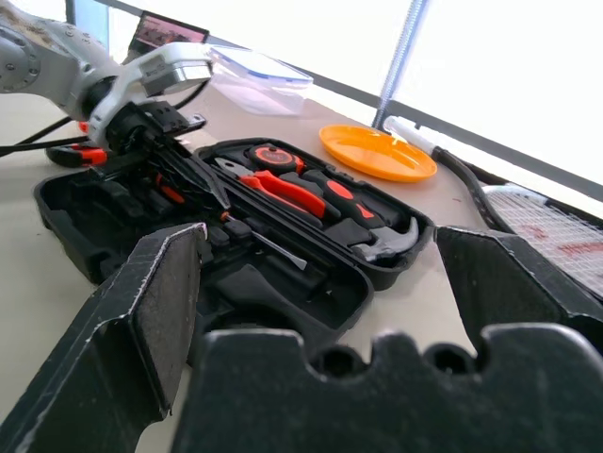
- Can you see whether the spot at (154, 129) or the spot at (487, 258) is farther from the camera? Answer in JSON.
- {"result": "spot at (154, 129)"}
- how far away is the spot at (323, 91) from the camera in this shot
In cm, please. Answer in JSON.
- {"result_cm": 97.0}
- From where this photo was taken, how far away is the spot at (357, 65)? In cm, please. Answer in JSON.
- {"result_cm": 88.8}
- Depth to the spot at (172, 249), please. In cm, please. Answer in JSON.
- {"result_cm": 7.6}
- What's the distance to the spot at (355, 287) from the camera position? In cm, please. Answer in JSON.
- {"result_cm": 27.9}
